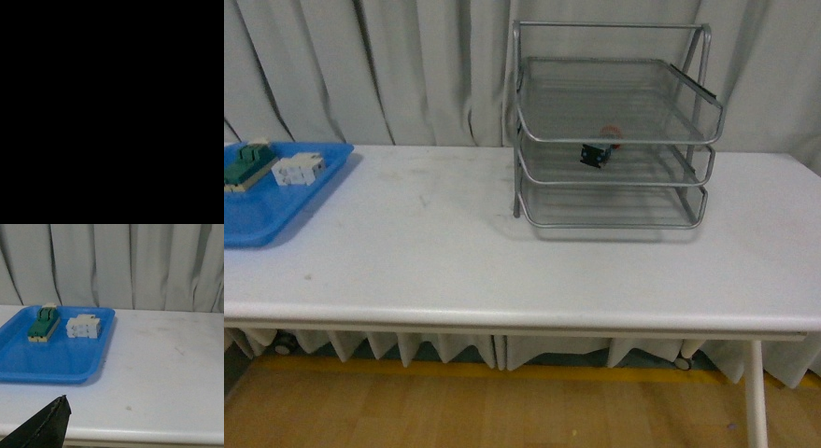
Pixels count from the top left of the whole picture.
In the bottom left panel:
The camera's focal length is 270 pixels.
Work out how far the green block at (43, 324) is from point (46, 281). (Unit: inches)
7.0 inches
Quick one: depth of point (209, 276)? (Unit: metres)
0.712 metres
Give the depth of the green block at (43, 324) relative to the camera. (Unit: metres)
0.696 metres
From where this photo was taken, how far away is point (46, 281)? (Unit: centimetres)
81.5 centimetres
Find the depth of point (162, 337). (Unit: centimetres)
66.5 centimetres
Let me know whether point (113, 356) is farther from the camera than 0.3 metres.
Yes
